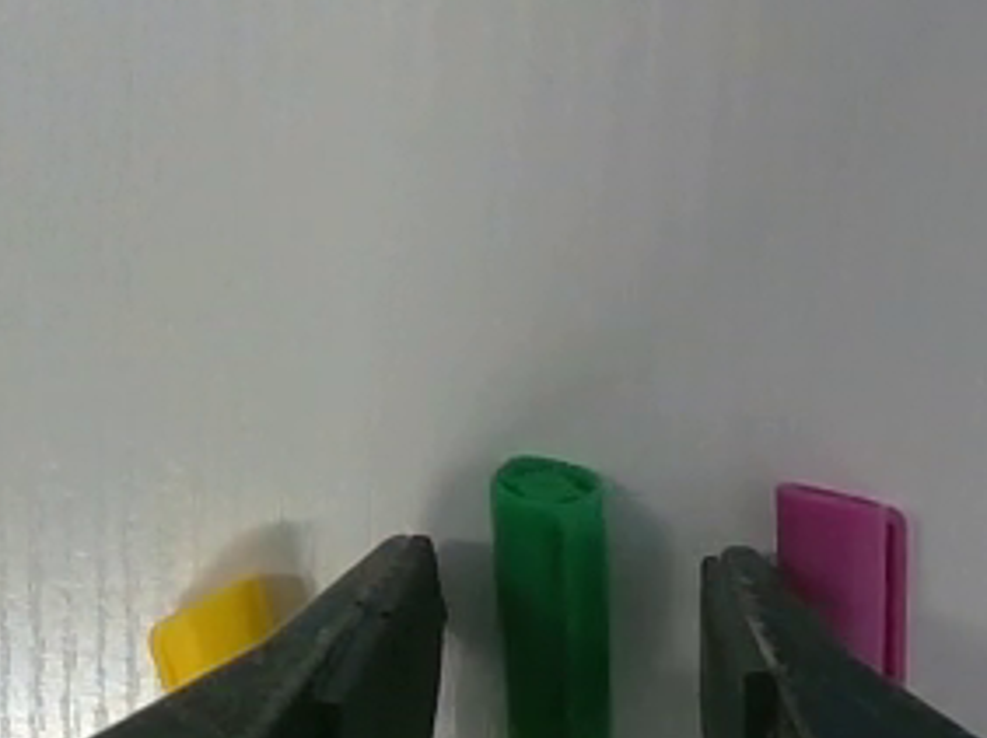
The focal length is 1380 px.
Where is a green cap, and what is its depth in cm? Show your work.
Position in the image: (551, 561)
Edge pixels: (505, 655), (606, 651)
Size in the image = sqrt((606 - 505)^2 + (655 - 651)^2) = 101 px
Physical size: about 1.1 cm
Depth = focal length * physical size / size in the image = 1380 * 1.1 / 101 = 15.0 cm
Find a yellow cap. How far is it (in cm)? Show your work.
Position in the image: (225, 620)
Edge pixels: (154, 661), (268, 600)
Size in the image = sqrt((268 - 154)^2 + (661 - 600)^2) = 129 px
Physical size: about 1.4 cm
Depth = focal length * physical size / size in the image = 1380 * 1.4 / 129 = 15.0 cm
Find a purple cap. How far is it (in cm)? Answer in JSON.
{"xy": [841, 543], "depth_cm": 14.5}
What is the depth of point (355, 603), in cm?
12.1
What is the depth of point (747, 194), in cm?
14.5
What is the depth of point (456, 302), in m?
0.147
